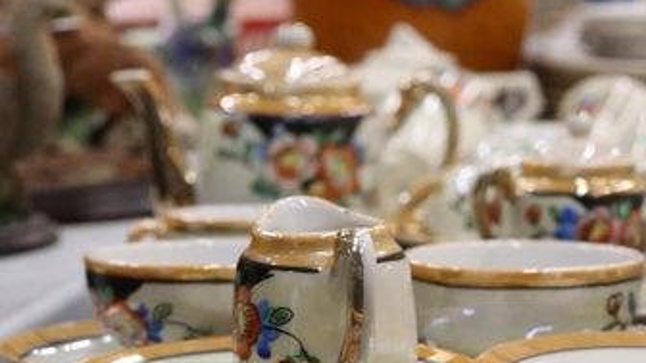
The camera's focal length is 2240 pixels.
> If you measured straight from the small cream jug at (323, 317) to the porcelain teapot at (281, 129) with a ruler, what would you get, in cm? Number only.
30.4
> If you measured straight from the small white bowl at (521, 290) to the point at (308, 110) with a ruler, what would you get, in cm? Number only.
24.8
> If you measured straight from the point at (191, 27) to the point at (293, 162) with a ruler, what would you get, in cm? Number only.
35.8
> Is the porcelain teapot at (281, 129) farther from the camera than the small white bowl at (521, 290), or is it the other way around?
porcelain teapot
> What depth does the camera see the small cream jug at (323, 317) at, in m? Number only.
0.772
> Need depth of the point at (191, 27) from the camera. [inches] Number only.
54.9
